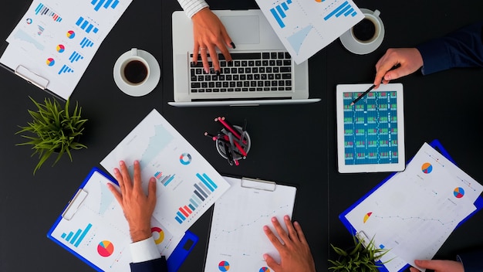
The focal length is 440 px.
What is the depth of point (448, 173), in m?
1.248
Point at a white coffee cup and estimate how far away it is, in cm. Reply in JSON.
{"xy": [134, 69], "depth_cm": 121.4}
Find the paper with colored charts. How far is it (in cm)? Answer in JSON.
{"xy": [170, 171], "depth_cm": 122.5}
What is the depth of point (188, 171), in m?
1.224
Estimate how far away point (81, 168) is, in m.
1.221
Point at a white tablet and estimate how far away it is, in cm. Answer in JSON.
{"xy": [370, 128], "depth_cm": 122.5}
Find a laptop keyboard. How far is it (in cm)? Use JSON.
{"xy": [244, 73], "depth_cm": 118.4}
